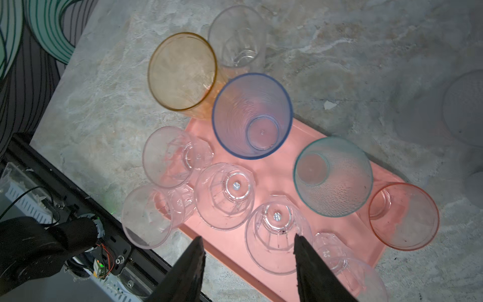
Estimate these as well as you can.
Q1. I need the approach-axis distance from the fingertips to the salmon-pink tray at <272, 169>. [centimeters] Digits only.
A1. 19.7

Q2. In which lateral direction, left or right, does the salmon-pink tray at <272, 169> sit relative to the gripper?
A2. right

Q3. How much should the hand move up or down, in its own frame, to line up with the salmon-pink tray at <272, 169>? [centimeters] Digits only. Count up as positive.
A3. -7.9

